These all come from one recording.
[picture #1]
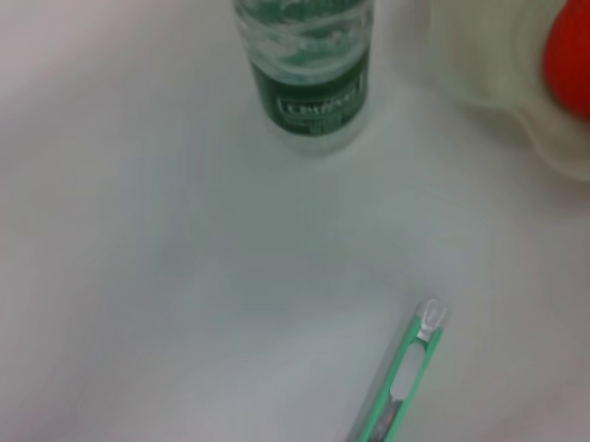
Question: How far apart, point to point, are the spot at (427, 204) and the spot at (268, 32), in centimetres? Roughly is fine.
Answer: 14 centimeters

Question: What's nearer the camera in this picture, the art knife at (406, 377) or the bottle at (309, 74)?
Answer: The bottle

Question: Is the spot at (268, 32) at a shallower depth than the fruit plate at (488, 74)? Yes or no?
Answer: Yes

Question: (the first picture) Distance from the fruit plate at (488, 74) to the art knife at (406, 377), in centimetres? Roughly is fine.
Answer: 18 centimeters

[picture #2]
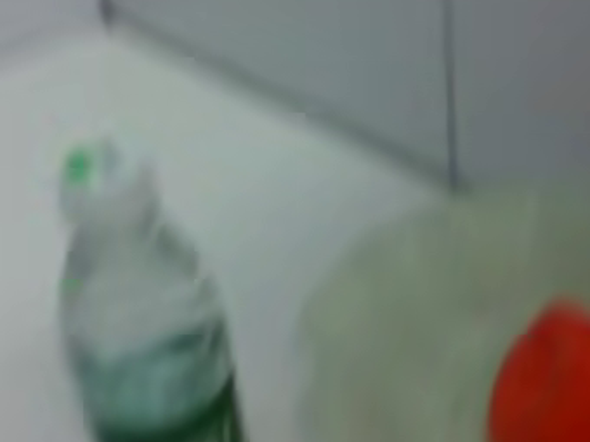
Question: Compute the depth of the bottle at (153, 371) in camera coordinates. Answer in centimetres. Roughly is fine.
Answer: 39 centimeters

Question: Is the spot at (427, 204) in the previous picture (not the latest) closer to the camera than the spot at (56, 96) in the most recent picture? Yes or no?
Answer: Yes

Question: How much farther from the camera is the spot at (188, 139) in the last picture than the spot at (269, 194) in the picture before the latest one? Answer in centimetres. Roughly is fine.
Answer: 45 centimeters

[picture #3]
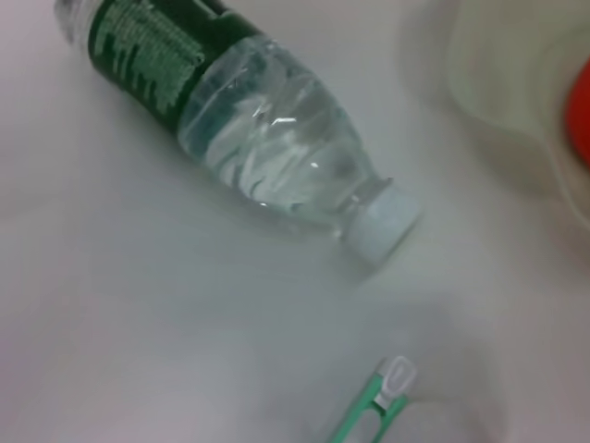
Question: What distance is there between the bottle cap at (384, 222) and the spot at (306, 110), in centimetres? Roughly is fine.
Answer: 5 centimeters

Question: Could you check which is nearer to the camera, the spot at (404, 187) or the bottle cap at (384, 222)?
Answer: The bottle cap at (384, 222)

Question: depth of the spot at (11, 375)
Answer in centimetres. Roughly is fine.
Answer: 22 centimeters

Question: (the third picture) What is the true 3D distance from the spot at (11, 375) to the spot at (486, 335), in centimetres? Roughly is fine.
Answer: 19 centimeters

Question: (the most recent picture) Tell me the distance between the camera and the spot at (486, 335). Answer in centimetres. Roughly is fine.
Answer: 24 centimeters

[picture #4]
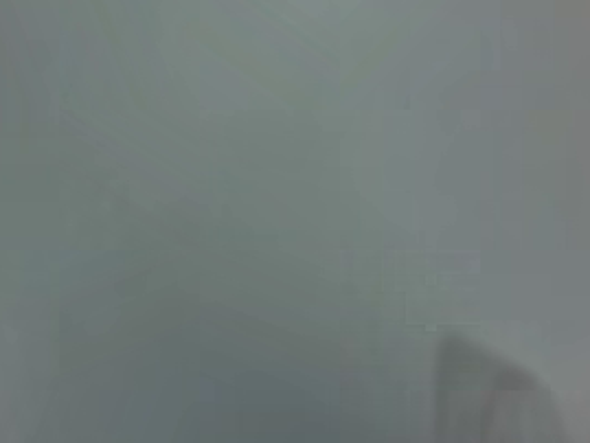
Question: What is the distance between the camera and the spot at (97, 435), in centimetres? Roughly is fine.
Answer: 19 centimeters

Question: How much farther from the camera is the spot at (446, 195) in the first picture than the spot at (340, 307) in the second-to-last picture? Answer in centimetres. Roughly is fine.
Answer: 7 centimeters

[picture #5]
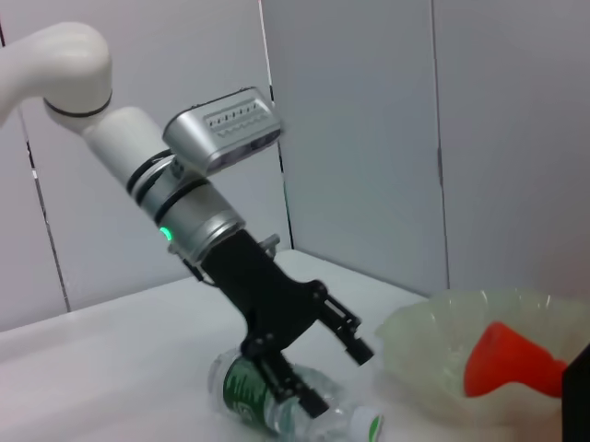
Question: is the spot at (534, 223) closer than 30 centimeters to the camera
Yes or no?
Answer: No

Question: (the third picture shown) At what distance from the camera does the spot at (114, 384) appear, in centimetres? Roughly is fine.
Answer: 22 centimeters

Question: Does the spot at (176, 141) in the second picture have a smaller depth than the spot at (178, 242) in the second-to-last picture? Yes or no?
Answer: No

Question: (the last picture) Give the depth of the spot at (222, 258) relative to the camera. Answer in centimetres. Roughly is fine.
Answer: 42 centimeters

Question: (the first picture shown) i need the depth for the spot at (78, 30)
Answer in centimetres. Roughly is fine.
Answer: 36 centimeters

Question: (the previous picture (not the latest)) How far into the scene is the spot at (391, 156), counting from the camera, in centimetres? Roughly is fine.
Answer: 19 centimeters

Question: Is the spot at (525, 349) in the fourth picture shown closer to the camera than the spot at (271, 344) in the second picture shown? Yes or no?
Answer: Yes

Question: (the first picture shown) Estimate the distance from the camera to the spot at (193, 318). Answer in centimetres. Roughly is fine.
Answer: 30 centimeters

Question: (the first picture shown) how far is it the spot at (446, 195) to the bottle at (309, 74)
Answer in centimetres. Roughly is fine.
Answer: 11 centimeters

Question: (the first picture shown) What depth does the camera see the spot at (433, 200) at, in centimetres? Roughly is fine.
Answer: 30 centimeters

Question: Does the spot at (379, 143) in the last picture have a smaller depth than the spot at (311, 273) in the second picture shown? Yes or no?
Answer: No

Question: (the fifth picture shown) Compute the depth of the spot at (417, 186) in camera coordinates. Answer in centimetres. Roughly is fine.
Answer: 72 centimeters

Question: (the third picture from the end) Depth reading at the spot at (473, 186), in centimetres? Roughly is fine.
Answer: 26 centimeters

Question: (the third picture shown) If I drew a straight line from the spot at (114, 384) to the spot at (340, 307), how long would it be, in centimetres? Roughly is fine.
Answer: 10 centimeters

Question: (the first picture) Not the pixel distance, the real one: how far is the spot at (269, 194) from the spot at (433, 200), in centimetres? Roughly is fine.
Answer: 9 centimeters

